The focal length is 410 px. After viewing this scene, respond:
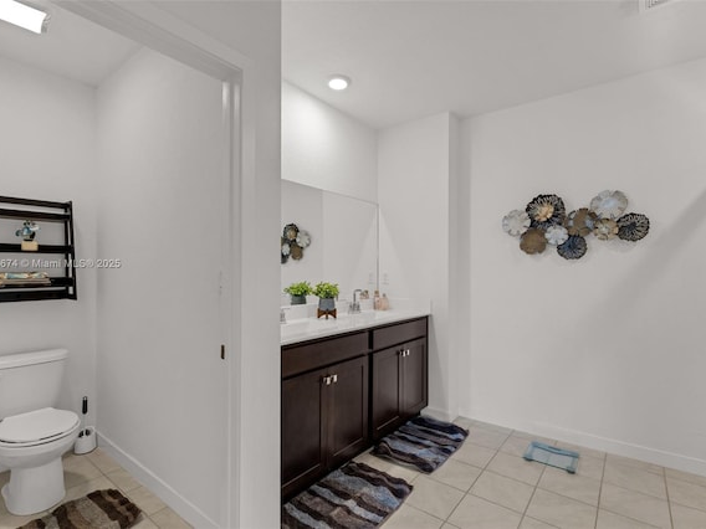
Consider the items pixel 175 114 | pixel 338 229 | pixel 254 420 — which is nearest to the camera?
pixel 254 420

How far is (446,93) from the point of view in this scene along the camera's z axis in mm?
2974

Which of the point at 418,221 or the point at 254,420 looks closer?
the point at 254,420

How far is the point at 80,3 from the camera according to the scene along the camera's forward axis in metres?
1.25

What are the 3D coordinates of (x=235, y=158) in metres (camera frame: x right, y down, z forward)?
(-0.48, -0.43, 1.67)

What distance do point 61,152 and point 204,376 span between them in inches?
77.8

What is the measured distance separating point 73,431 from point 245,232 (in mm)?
1536

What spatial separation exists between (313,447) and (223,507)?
24.9 inches

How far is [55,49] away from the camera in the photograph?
2.42 meters

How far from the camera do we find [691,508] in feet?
6.95

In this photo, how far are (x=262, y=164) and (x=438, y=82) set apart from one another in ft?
5.42

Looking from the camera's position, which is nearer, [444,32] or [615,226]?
[444,32]

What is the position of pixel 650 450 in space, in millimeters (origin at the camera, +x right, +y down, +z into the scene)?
(1914, 1195, 2599)

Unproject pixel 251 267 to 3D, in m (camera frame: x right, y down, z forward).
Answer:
(-0.42, 0.01, 1.70)

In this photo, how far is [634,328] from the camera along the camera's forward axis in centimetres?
267

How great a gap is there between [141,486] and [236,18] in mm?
2456

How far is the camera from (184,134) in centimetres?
207

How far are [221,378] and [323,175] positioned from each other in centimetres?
187

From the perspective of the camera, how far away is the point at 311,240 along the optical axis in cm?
317

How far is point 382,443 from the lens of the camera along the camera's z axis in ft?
9.17

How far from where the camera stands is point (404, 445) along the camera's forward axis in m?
2.81

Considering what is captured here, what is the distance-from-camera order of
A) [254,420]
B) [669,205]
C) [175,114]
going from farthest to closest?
[669,205]
[175,114]
[254,420]

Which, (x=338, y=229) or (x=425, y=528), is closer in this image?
(x=425, y=528)
